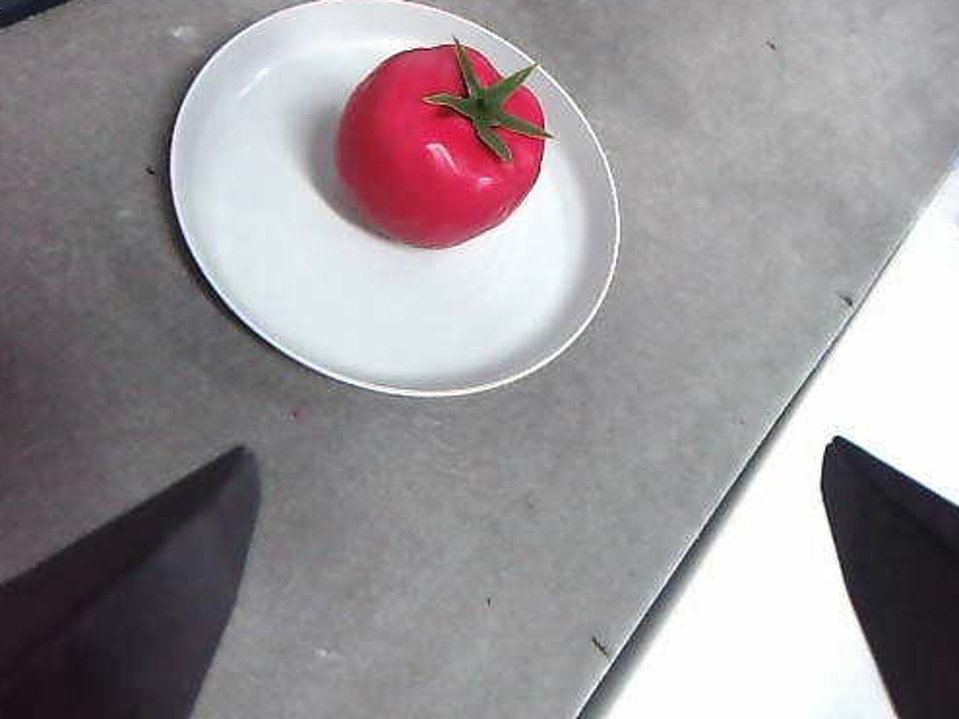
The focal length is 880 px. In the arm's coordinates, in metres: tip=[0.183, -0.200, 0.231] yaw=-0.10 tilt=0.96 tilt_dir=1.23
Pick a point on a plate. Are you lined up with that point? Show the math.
Plate: at (388, 316)
Going straight down, the gripper lands at: (342, 670)
Error right in the picture ≈ 0.001 m
Error up in the picture ≈ 0.127 m
Picture right, in the arm's axes = (cos(yaw), sin(yaw)) = (cos(-0.10), sin(-0.10)) = (0.995, -0.100)
Picture up, in the arm's axes = (-sin(yaw), cos(yaw)) = (0.100, 0.995)
Move = error right × picture right + error up × picture up = 0.001 × (0.995, -0.100) + 0.127 × (0.100, 0.995) = (0.014, 0.126) m
Goal = tip + move = (0.183, -0.200) + (0.014, 0.126) = (0.197, -0.074) m
Length of the move = √(0.014² + 0.126²) = 0.127 m
Lined up (within 0.02 m)? 0.127 ≥ 0.02, so no
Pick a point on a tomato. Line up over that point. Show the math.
Tomato: at (440, 146)
Going straight down, the gripper lands at: (342, 670)
Error right in the picture ≈ 0.006 m
Error up in the picture ≈ 0.167 m
Picture right, in the arm's axes = (cos(yaw), sin(yaw)) = (cos(-0.10), sin(-0.10)) = (0.995, -0.100)
Picture up, in the arm's axes = (-sin(yaw), cos(yaw)) = (0.100, 0.995)
Move = error right × picture right + error up × picture up = 0.006 × (0.995, -0.100) + 0.167 × (0.100, 0.995) = (0.023, 0.166) m
Goal = tip + move = (0.183, -0.200) + (0.023, 0.166) = (0.206, -0.034) m
Length of the move = √(0.023² + 0.166²) = 0.168 m
Already lined up (within 0.02 m)? 0.168 ≥ 0.02, so no
